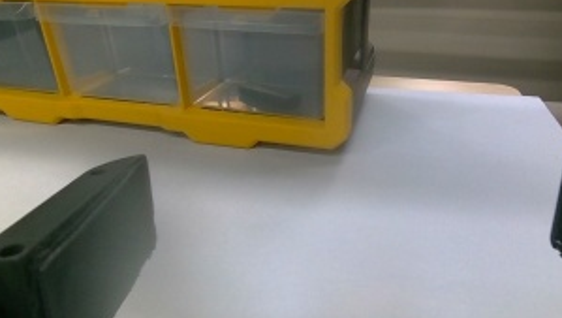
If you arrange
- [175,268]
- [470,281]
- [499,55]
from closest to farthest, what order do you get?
1. [470,281]
2. [175,268]
3. [499,55]

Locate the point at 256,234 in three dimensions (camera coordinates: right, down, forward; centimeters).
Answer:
(-1.3, 4.2, 23.4)

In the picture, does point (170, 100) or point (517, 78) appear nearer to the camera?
point (170, 100)

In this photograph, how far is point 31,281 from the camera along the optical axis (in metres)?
0.06

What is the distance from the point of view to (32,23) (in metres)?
0.35

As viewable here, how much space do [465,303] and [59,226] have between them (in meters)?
0.17

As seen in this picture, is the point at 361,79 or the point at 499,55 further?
the point at 499,55

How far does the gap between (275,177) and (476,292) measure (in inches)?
5.68

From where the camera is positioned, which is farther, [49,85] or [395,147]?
[49,85]

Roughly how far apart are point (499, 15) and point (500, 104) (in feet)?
3.52

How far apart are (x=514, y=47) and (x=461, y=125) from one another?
117.1cm

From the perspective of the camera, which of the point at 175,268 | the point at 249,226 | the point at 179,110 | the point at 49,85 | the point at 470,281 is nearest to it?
the point at 470,281

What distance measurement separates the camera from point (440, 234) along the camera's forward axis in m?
0.22

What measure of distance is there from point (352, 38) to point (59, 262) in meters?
0.27

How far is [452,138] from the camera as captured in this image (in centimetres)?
31.5

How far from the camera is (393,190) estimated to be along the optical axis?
26.0 centimetres

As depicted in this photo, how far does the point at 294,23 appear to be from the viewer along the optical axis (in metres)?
0.27

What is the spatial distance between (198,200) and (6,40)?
0.829 feet

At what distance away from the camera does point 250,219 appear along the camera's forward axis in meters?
0.25

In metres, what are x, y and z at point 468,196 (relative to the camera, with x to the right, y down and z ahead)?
(0.118, 0.024, 0.249)

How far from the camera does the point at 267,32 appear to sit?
284mm

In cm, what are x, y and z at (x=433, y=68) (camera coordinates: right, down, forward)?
(53.8, -31.9, 138.9)

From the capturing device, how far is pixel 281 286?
200 millimetres
